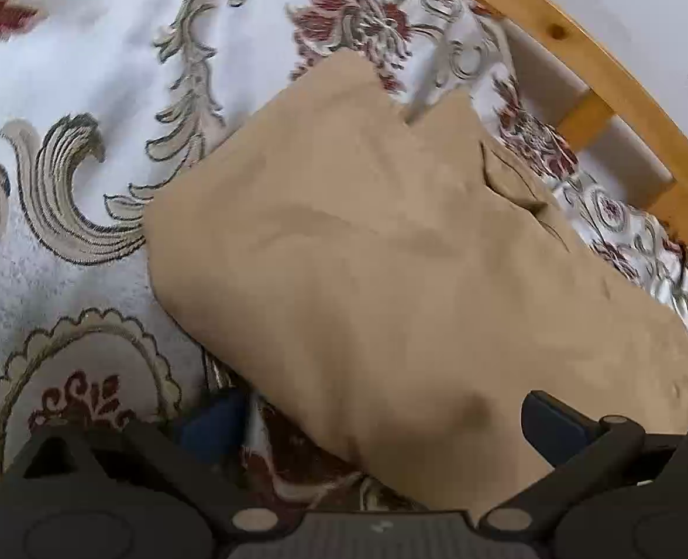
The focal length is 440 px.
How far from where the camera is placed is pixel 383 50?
0.30 meters

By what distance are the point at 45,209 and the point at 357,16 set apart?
0.24 metres

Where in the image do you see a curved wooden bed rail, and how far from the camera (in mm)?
(613,76), 420 mm

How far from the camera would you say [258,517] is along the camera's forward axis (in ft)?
0.20

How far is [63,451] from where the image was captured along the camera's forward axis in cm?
7.7

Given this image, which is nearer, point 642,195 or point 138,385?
point 138,385

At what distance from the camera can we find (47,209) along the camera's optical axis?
0.12 meters

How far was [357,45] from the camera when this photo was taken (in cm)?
27.8

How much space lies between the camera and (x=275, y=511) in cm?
6.3

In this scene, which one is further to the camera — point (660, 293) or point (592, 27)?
point (592, 27)

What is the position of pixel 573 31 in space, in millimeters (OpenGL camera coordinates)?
(267, 301, -405)

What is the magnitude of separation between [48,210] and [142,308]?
0.05 m

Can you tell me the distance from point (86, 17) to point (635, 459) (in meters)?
0.23

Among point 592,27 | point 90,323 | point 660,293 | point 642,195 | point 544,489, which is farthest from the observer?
point 642,195

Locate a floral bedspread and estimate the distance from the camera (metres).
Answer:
[86, 59], 0.132 metres

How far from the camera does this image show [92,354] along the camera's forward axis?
115 millimetres

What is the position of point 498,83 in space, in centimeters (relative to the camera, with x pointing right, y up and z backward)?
(16.6, 21.7, -42.2)

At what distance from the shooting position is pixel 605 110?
450 mm

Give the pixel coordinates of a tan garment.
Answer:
(379, 258)

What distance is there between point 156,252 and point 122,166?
0.125ft
